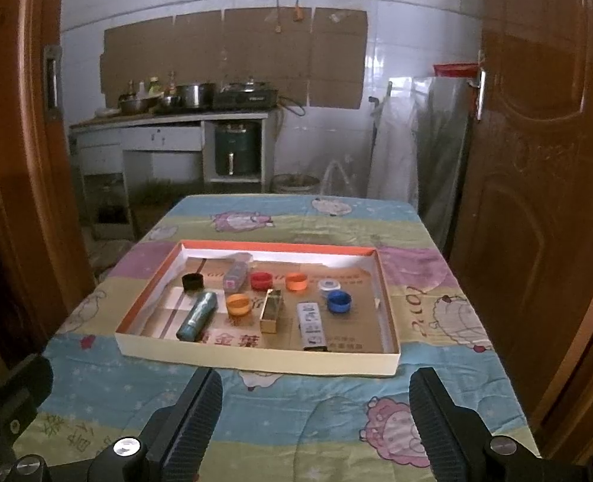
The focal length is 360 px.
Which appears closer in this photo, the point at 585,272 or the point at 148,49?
the point at 585,272

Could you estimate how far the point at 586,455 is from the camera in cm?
42.6

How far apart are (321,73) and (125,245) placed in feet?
4.969

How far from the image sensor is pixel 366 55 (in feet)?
6.668

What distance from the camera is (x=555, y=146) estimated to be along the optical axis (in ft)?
1.993

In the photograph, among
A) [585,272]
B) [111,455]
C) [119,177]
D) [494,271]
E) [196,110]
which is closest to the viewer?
[111,455]

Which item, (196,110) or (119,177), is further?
(119,177)

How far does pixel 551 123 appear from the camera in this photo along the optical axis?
61.8 cm

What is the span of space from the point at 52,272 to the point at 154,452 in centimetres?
43.0

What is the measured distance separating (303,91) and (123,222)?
4.496 ft

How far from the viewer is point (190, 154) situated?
2098mm

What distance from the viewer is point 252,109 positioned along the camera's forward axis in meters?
1.741

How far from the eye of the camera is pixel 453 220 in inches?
54.26

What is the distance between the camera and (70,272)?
428 millimetres

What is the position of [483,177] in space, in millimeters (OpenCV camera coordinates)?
(586, -215, 1041)

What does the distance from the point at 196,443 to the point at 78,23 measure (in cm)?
300.2

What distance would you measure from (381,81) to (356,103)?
21.2 cm

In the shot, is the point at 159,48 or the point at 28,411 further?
the point at 159,48

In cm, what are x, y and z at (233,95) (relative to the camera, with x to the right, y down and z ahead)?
(-32.3, -73.8, 173.0)

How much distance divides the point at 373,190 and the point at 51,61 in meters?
1.528

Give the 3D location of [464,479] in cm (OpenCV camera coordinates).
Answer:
(3.7, 5.2, 6.2)

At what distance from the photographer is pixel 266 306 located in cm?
41.5

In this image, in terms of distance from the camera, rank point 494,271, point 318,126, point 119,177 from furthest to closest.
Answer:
point 318,126, point 119,177, point 494,271
